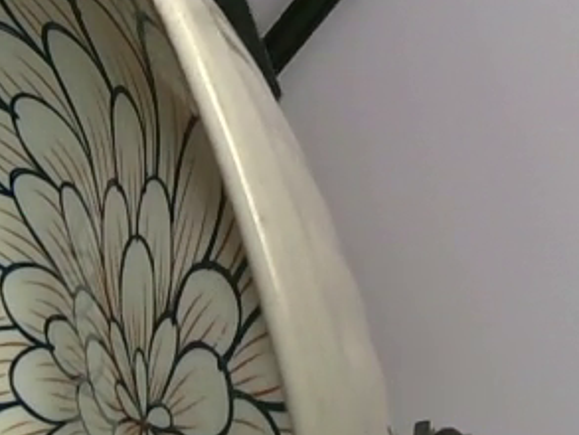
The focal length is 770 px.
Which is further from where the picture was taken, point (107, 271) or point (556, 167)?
point (556, 167)

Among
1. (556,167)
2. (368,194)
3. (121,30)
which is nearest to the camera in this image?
(121,30)

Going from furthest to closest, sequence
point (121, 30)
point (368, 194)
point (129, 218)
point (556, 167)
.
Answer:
point (368, 194), point (556, 167), point (129, 218), point (121, 30)

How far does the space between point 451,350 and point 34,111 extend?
581mm

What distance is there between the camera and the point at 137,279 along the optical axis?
167mm

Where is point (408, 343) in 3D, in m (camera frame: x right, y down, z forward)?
(0.115, 0.121, 0.740)

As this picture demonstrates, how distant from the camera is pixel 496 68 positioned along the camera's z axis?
0.687m

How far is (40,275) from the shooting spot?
0.204 meters

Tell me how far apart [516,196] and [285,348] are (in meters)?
0.634

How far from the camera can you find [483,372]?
0.680m

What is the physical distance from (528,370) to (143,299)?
0.550 meters

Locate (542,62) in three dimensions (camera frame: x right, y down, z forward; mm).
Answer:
(222, -136, 655)

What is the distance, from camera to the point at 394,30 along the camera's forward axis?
2.539ft

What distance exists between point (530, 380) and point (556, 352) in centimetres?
3.5

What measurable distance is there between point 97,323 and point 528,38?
574 millimetres

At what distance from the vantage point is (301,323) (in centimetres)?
6.5

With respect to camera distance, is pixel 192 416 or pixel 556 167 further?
pixel 556 167

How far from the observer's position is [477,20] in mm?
704

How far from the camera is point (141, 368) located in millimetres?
171

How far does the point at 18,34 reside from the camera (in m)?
0.173

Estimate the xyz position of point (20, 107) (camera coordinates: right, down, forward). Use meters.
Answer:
(-0.062, -0.026, 0.185)

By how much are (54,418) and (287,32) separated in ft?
2.306

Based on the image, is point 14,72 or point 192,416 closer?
point 192,416
